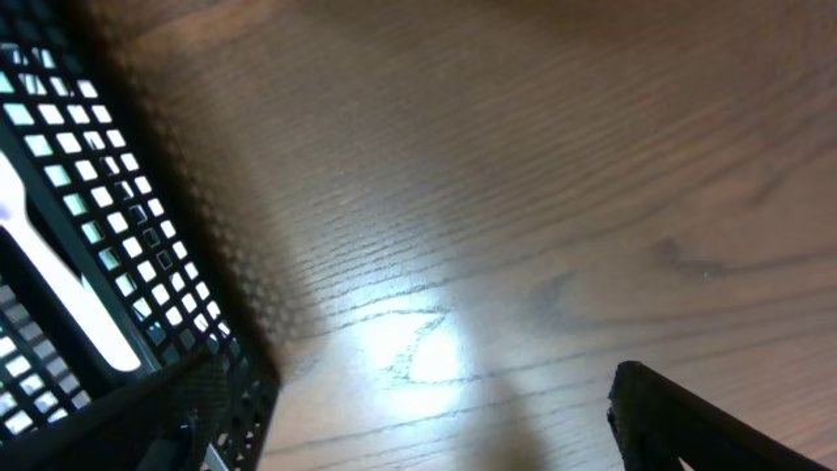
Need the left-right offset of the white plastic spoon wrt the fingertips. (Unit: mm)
Left 194 millimetres
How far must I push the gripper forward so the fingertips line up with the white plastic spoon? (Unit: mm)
132 millimetres
